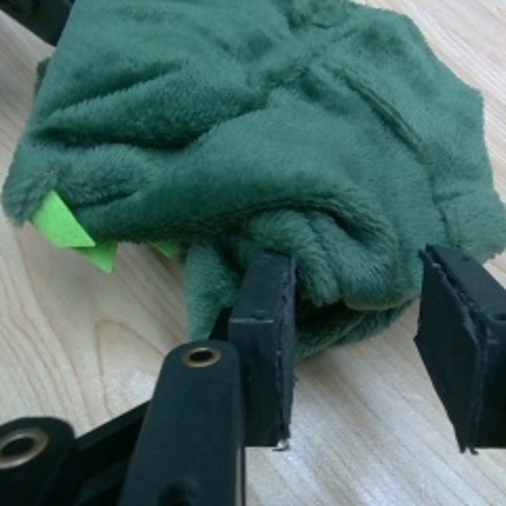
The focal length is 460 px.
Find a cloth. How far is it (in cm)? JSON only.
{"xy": [275, 127], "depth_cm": 12.0}
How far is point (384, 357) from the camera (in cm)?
15.0
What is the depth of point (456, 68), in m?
0.240
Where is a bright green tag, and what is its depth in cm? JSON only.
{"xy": [68, 226], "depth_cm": 11.2}
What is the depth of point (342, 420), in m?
0.137
